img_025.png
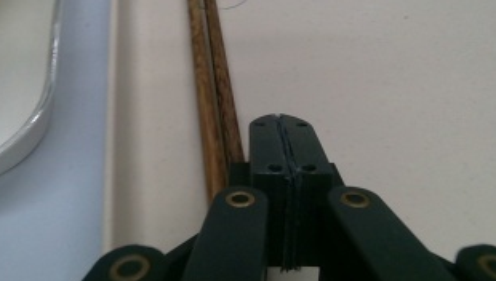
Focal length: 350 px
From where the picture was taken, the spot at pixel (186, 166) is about 0.113 metres away.
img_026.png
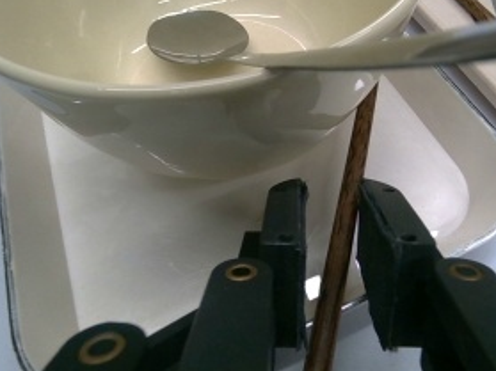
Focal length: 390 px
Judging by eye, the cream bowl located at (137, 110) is 0.075 metres from the camera.
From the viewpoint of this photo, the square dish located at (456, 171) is 0.129 metres away.
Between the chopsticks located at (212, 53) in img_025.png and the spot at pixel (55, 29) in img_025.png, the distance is 0.061 metres.
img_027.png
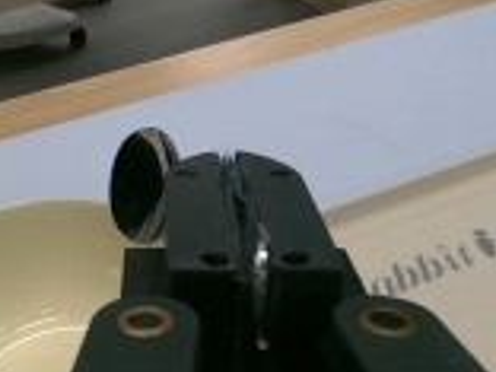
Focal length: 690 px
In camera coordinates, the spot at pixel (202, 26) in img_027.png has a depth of 1.993 metres.
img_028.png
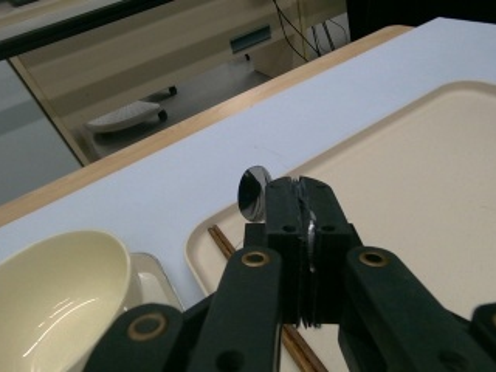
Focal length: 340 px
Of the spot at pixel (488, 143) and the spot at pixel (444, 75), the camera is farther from the spot at pixel (444, 75).
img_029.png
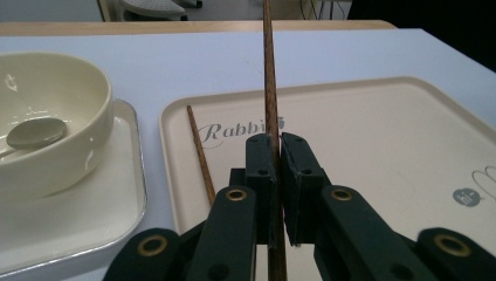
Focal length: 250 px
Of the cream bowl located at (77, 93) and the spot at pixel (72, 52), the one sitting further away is the spot at pixel (72, 52).
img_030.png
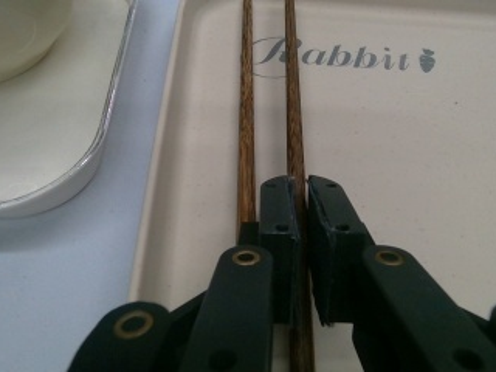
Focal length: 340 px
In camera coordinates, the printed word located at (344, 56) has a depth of 0.167 metres.
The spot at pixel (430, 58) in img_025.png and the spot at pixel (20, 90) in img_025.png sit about 0.165 metres from each other.
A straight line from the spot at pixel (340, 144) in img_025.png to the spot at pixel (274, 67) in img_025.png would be 0.040 metres long.
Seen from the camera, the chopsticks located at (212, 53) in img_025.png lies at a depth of 0.137 metres.
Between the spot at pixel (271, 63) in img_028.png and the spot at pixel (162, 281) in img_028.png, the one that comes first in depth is the spot at pixel (162, 281) in img_028.png.
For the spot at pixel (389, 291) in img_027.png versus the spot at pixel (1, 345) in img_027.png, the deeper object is the spot at pixel (389, 291) in img_027.png.
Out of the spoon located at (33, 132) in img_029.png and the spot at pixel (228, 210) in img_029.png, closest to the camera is the spot at pixel (228, 210) in img_029.png.
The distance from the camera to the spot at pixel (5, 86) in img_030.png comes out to 0.142 metres.
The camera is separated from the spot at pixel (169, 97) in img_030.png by 0.128 metres.
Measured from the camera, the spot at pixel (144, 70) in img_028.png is 1.393 metres away.
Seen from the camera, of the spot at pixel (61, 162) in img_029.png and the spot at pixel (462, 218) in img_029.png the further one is the spot at pixel (462, 218) in img_029.png.
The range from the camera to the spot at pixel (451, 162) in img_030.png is 0.135 metres.
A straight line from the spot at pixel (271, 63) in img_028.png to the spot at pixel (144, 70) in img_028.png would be 0.834 metres long.
